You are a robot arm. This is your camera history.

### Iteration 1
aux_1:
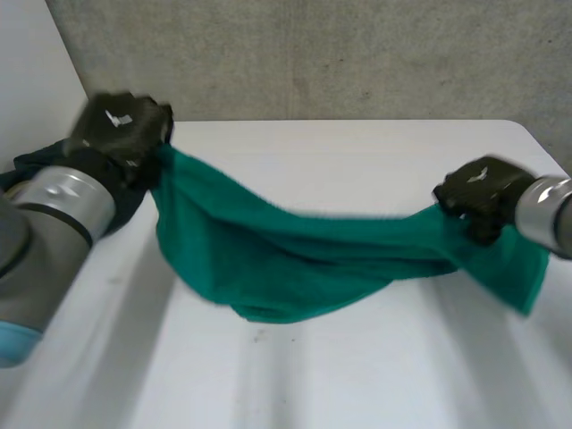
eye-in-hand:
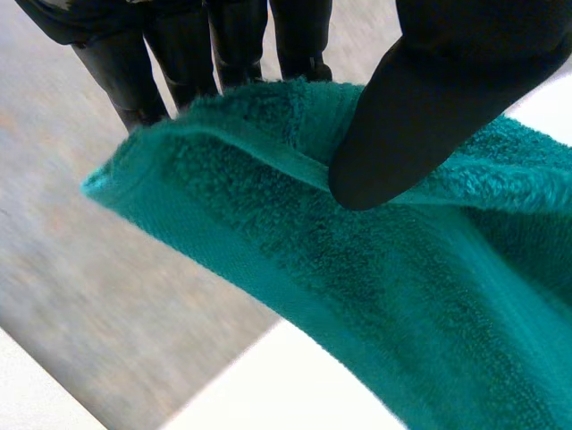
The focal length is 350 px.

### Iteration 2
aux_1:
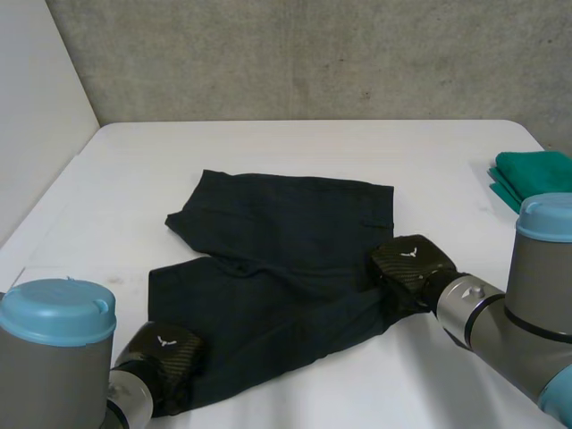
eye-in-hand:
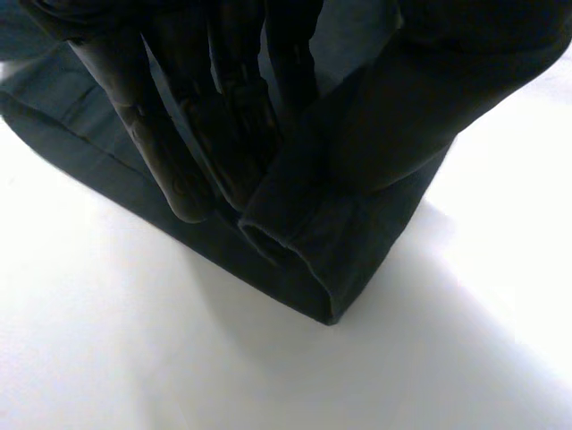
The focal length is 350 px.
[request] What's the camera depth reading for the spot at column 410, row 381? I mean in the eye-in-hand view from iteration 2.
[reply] roughly 171 millimetres
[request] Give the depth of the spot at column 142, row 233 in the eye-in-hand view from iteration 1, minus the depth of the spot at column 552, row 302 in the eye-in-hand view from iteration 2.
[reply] 453 millimetres
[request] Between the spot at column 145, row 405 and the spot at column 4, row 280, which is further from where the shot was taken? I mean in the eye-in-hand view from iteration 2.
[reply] the spot at column 4, row 280
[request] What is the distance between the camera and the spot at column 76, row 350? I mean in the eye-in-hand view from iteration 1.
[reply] roughly 614 millimetres
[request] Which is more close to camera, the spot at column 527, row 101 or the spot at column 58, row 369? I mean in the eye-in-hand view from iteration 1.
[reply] the spot at column 58, row 369
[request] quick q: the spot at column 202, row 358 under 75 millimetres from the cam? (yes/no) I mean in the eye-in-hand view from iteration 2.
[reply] no
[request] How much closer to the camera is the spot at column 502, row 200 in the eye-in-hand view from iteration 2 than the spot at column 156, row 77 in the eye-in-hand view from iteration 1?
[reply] 419 millimetres
